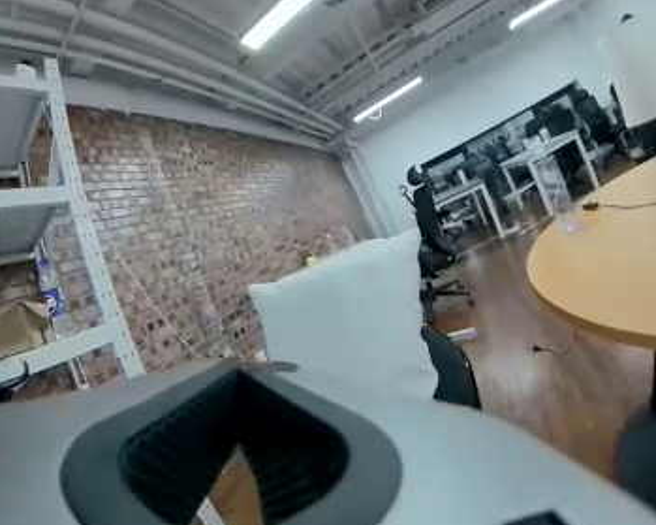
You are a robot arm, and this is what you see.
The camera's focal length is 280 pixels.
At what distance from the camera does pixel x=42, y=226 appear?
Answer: about 0.6 m
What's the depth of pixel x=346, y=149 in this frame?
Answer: about 5.0 m
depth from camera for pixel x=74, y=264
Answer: about 1.0 m
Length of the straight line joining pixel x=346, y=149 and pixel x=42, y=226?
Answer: about 5.0 m
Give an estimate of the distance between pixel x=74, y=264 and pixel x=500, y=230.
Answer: about 4.1 m
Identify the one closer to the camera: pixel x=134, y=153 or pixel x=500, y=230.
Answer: pixel x=134, y=153
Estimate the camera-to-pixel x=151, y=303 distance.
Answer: about 1.3 m
